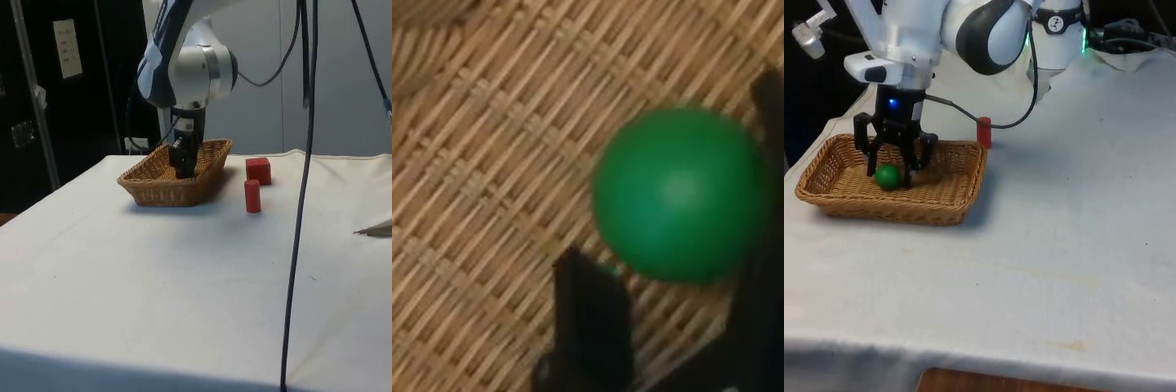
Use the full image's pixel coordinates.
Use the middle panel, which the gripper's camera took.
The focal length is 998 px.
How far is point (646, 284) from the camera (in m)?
0.283
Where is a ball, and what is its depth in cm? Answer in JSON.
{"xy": [681, 193], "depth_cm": 23.3}
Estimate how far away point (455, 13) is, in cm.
24.7
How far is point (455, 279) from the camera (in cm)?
28.4
